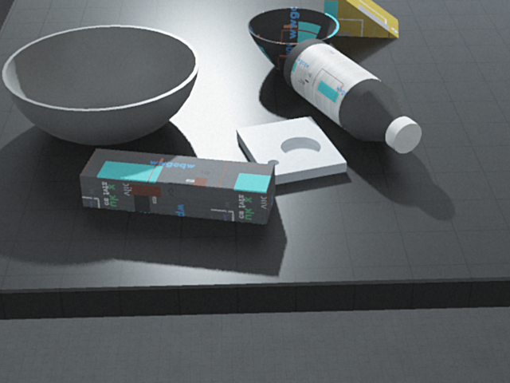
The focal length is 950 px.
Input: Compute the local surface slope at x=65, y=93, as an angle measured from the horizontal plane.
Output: 36 degrees
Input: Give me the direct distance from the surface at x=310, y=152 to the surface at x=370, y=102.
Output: 2.8 inches
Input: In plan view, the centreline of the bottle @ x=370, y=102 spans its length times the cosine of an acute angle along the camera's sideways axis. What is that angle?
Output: 61 degrees
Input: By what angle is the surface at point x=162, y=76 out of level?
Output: 48 degrees
